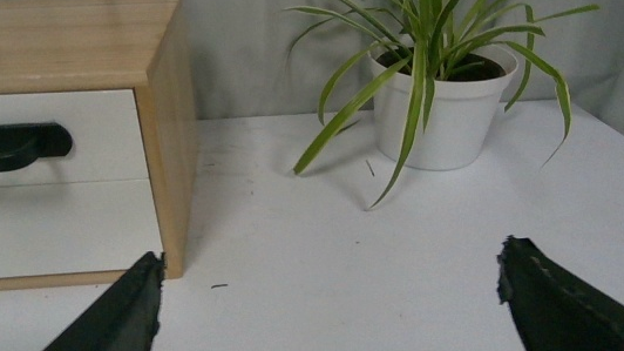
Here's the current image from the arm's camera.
For the fingers to line up with the drawer @ x=59, y=227, the hand should shift 19.5cm left.
Along the tool axis, the drawer @ x=59, y=227 sits beyond the tool tip by 24.1cm.
